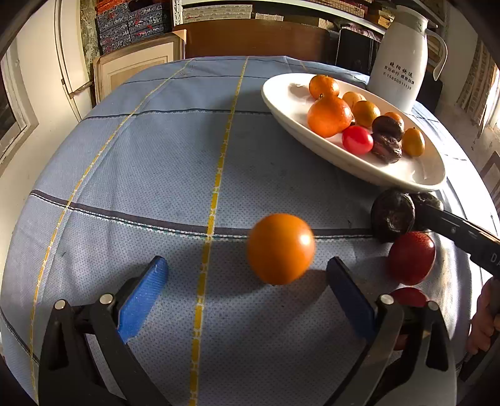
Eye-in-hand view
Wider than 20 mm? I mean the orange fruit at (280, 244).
Yes.
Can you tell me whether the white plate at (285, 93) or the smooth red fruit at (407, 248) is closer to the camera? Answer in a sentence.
Between the white plate at (285, 93) and the smooth red fruit at (407, 248), the one closer to the camera is the smooth red fruit.
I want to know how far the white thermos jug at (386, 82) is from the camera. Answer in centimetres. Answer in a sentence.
The distance from the camera to the white thermos jug at (386, 82) is 29.5 cm.
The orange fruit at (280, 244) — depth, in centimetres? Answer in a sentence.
The distance from the camera to the orange fruit at (280, 244) is 8.7 cm.
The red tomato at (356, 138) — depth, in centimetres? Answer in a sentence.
The z-distance from the camera to the red tomato at (356, 138) is 14.9 cm.
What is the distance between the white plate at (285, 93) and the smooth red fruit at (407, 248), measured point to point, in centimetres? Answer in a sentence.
The actual distance between the white plate at (285, 93) and the smooth red fruit at (407, 248) is close to 23.3 cm.
